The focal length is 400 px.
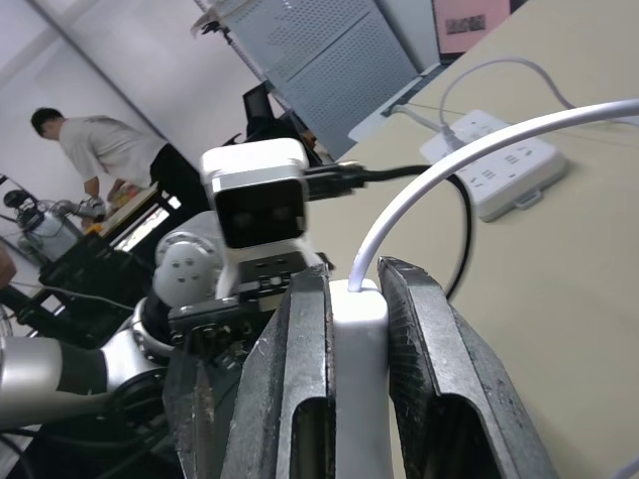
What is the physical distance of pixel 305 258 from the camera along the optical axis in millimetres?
198

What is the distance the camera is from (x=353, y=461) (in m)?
0.09

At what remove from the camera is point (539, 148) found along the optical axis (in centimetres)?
36.8

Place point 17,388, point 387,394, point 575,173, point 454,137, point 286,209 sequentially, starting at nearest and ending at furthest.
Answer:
point 387,394
point 286,209
point 17,388
point 575,173
point 454,137

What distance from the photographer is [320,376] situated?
61 mm

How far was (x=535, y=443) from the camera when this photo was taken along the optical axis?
5.6 centimetres

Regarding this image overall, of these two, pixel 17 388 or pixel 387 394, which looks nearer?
pixel 387 394

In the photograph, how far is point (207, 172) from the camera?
0.557 feet

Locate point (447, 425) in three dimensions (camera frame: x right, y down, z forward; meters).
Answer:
(0.020, 0.029, 0.061)

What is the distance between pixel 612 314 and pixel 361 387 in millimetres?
248

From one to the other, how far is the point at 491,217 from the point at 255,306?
274 mm

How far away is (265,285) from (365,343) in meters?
0.11

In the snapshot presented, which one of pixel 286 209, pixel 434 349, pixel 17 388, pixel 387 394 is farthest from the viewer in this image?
pixel 17 388

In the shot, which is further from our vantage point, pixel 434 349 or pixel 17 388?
pixel 17 388

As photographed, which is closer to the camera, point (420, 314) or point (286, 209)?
point (420, 314)

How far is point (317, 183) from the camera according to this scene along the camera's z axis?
0.591 feet

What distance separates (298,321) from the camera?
7.1 cm

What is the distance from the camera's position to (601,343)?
24.9 centimetres

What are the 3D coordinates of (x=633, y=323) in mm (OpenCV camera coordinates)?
(193, 52, 245)

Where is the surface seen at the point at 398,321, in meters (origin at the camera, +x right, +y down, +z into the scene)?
(0.015, 0.016, 0.078)

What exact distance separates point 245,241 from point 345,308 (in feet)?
0.34

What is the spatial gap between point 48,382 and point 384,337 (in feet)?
1.01
